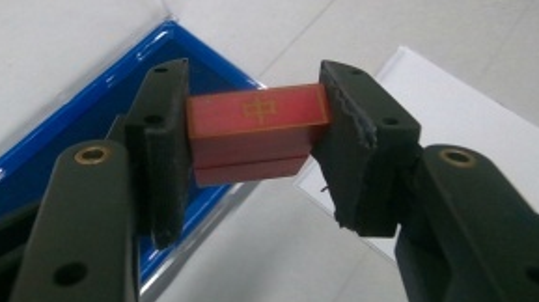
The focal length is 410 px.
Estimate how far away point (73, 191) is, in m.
0.067
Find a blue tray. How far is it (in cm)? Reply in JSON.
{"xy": [10, 183], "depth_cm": 17.0}
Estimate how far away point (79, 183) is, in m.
0.068
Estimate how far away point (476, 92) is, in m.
0.214
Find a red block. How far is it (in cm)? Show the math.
Location: (254, 127)
Edge pixels: (191, 141), (325, 127)
Size in pixels = sqrt((325 - 191)^2 + (141 - 127)^2) = 135 px
Physical size: about 3.4 cm
Distance = focal length * physical size / size in pixels = 410 * 3.4 / 135 = 10.3 cm
